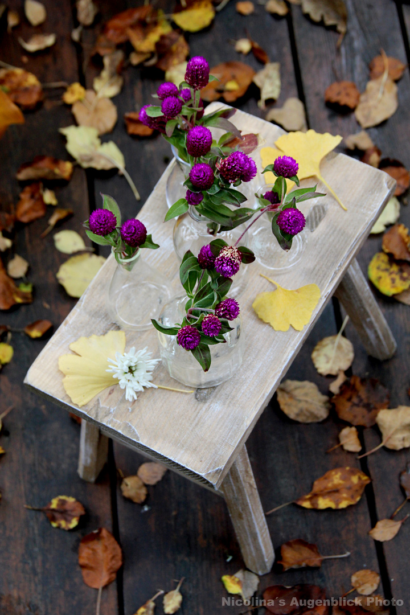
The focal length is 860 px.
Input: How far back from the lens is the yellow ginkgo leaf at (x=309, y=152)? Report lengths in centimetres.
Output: 78.6
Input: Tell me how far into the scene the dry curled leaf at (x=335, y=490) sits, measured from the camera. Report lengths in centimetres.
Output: 90.8
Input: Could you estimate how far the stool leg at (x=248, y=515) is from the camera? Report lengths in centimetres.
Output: 80.1
